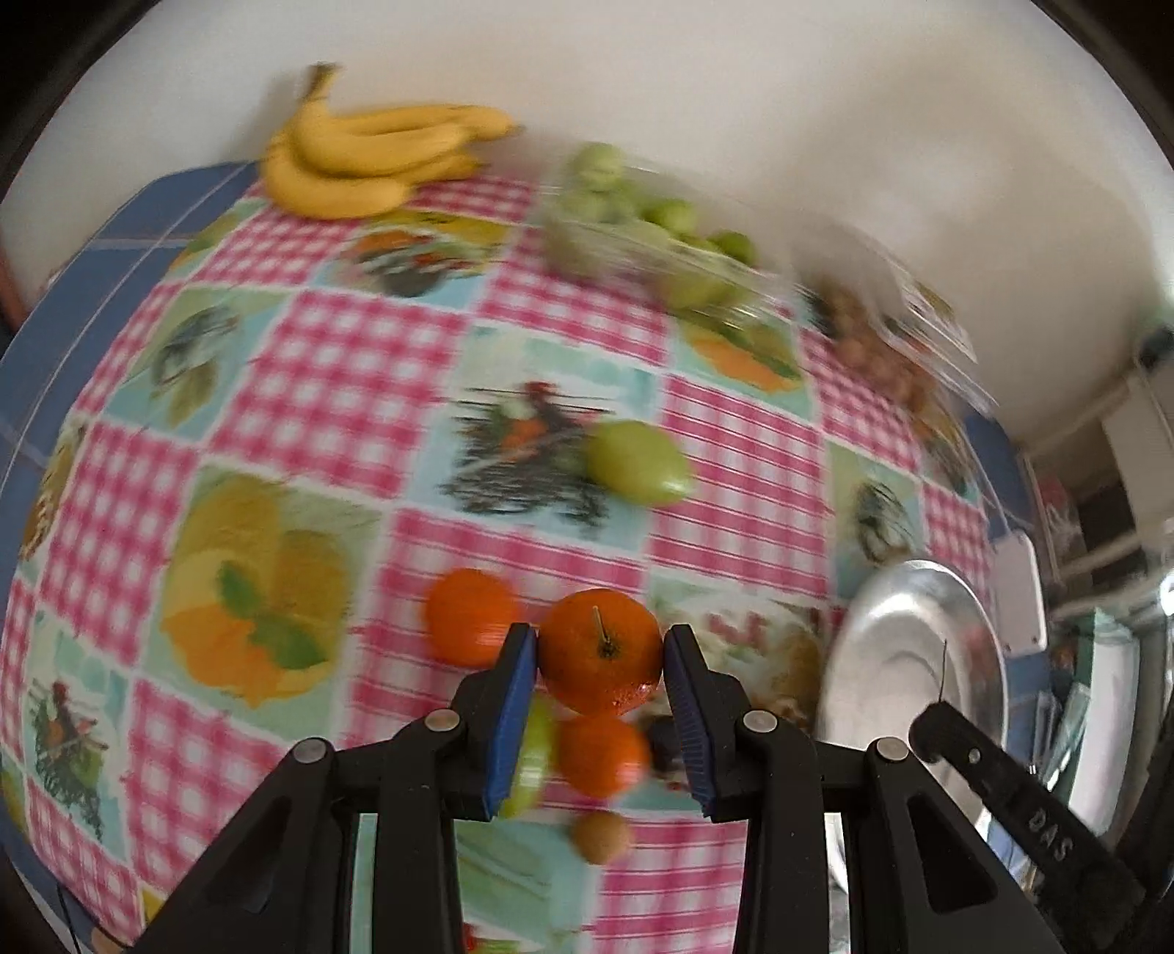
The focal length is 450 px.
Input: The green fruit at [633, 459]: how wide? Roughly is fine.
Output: 4 cm.
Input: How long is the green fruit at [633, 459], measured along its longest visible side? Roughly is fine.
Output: 5 cm.
